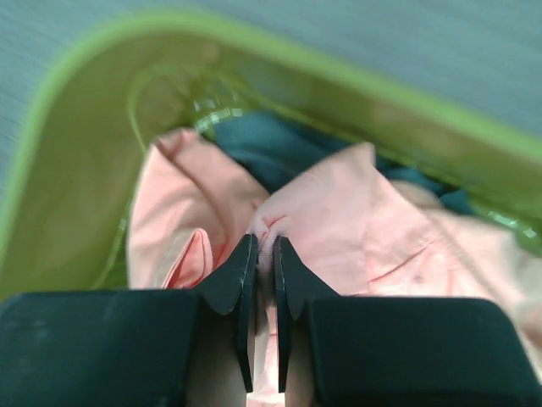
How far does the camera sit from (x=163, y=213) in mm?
263

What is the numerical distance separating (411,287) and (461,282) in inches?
1.39

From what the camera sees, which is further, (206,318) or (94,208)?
(94,208)

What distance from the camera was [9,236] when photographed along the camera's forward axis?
0.168 m

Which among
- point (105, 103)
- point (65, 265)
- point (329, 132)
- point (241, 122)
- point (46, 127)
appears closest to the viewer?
point (46, 127)

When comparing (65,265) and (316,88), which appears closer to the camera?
(316,88)

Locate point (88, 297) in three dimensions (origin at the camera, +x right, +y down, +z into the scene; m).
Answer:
(-0.019, 0.010, 0.034)

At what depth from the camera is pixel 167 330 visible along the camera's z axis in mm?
35

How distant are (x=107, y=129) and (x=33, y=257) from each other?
0.282 ft

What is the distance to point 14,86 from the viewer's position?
33.9cm

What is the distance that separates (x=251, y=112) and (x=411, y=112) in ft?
0.525

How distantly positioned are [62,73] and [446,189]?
0.855 ft

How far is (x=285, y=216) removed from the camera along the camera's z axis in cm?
14.5

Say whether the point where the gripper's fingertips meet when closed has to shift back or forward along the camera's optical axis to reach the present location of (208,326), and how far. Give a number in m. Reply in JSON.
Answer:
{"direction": "back", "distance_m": 0.104}

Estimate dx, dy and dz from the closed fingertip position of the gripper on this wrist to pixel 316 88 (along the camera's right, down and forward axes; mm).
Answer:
(25, -76, 18)

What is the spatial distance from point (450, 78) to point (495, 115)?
0.170ft

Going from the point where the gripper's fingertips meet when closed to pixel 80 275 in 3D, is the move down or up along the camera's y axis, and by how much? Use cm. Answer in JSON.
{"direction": "down", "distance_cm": 3.6}

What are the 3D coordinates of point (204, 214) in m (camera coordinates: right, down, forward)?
(-0.053, 0.009, 0.261)

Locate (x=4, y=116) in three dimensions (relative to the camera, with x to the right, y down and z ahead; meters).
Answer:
(-0.281, -0.091, 0.344)

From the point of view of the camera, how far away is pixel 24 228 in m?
0.175

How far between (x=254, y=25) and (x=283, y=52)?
0.186 meters

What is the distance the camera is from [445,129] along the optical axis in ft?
0.498

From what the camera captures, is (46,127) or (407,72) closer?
(46,127)

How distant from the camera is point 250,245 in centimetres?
12.4

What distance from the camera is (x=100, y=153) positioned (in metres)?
0.208

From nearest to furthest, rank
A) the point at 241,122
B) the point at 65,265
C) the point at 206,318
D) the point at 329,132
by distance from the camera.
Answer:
the point at 206,318, the point at 65,265, the point at 329,132, the point at 241,122

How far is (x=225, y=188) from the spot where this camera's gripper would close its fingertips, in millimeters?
131
